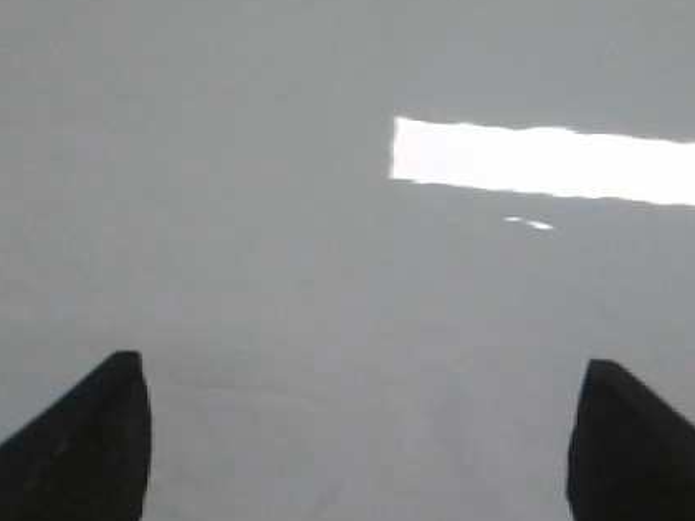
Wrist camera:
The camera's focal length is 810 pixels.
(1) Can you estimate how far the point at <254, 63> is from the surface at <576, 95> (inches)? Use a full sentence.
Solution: The vector from the surface at <576, 95> to the point at <254, 63> has a length of 3 inches.
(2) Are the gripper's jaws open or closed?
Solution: open
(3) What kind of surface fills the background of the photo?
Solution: It is a plain, mostly blank grey surface.
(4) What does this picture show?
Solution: Two dark gripper fingers, one in each lower corner, in front of a plain grey surface with a bright white strip at the upper right and a tiny bright fleck below it.
